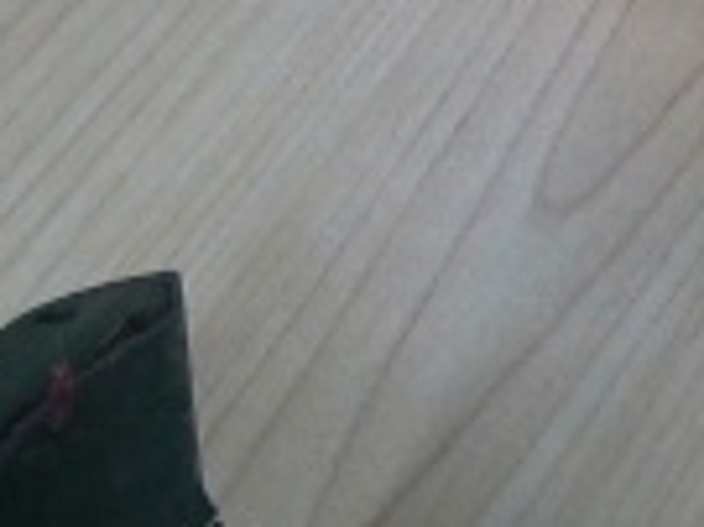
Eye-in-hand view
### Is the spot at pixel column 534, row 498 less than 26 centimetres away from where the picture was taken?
Yes.

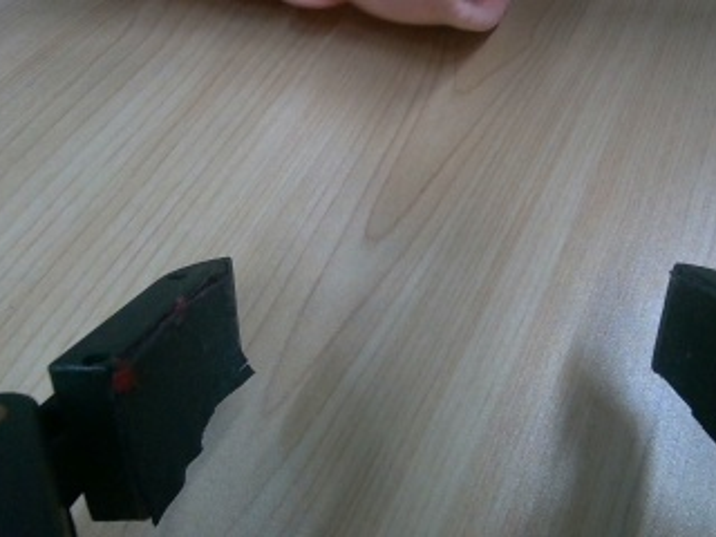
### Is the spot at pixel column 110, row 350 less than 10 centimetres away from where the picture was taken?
Yes.

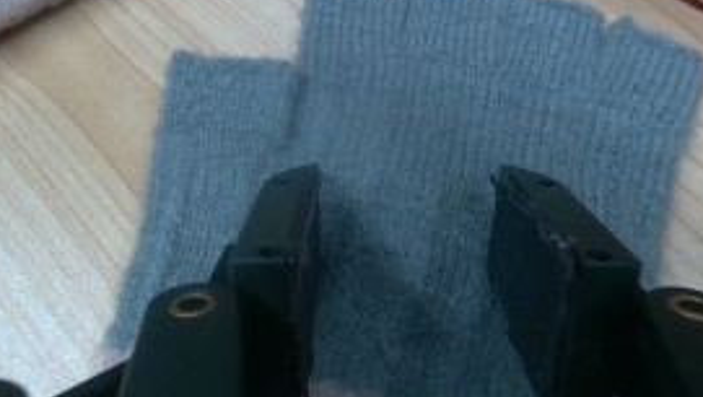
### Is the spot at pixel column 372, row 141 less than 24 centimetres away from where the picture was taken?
Yes.

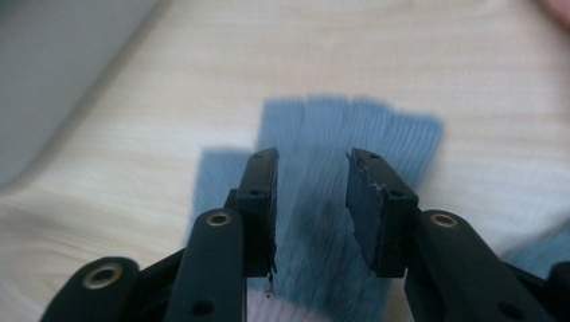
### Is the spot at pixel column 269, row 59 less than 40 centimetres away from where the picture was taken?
Yes.

